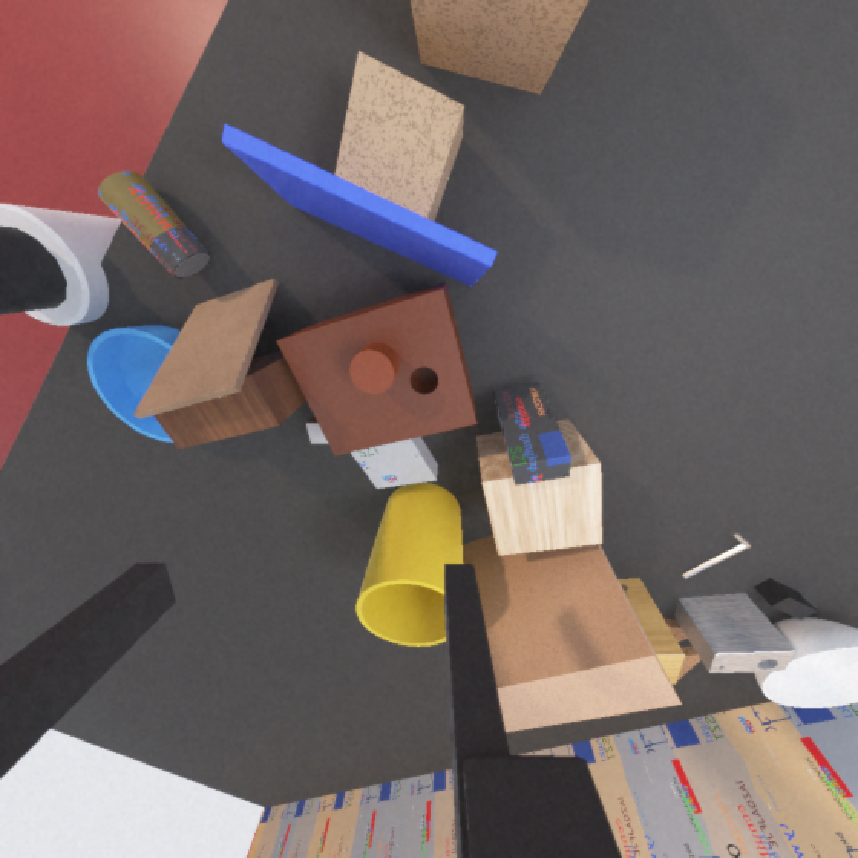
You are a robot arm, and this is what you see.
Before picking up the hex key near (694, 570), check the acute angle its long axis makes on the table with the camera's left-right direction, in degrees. About 52°.
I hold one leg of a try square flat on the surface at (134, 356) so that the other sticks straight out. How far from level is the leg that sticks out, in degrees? About 90°.
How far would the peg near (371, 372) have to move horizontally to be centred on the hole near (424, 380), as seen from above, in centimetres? About 3.4 cm.
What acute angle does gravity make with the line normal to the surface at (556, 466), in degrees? About 17°.
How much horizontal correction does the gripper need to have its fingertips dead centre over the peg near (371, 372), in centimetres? About 2.4 cm.
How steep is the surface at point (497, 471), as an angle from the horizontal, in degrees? About 89°.
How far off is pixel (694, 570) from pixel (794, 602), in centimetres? About 10.9 cm.
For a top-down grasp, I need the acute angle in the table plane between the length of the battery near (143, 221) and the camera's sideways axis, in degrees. About 55°.
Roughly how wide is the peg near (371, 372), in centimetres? About 2.9 cm.
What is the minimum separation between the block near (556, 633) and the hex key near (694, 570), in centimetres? About 11.6 cm.
